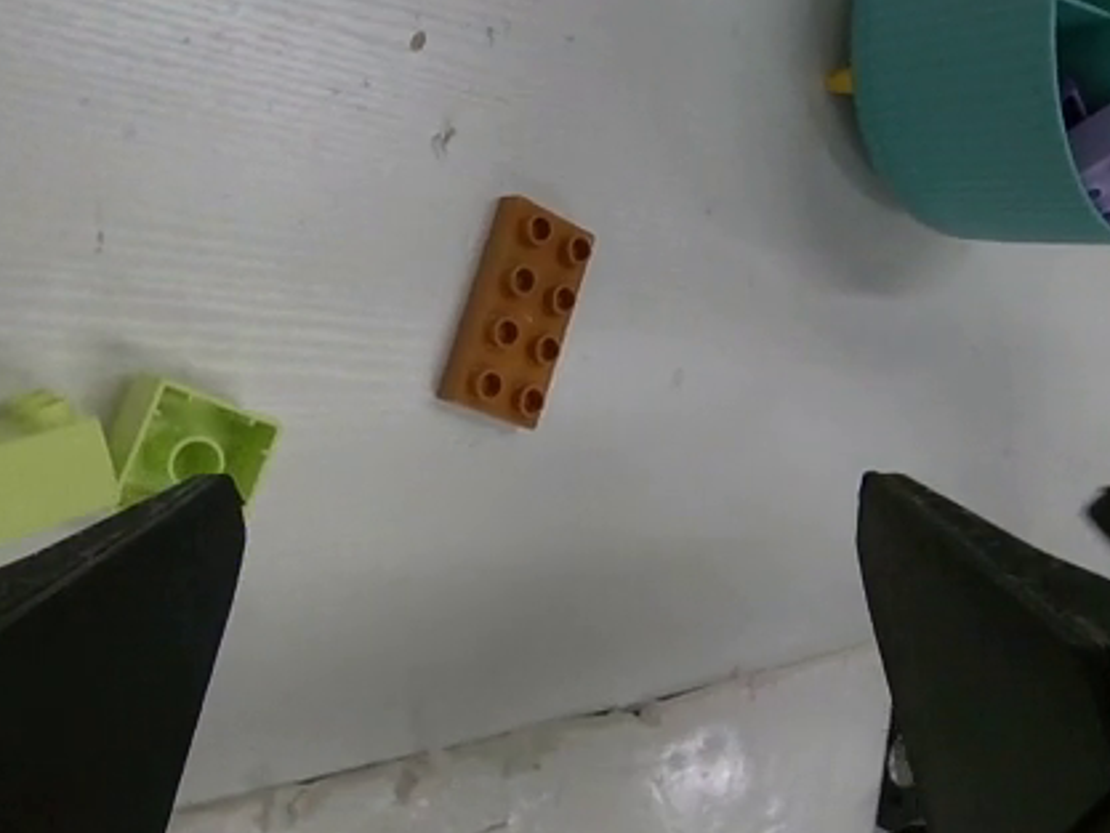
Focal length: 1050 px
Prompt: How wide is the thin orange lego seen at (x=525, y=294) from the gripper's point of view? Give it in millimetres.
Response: roughly 32 millimetres

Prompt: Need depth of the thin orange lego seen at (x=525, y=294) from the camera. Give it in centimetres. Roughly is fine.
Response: About 30 centimetres.

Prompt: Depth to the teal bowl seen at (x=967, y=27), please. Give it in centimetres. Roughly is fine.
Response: Depth: 34 centimetres.

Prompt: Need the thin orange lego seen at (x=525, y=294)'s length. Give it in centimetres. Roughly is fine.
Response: It's about 6 centimetres long.

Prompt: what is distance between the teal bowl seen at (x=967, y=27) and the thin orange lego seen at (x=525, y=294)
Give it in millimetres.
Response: 173 millimetres

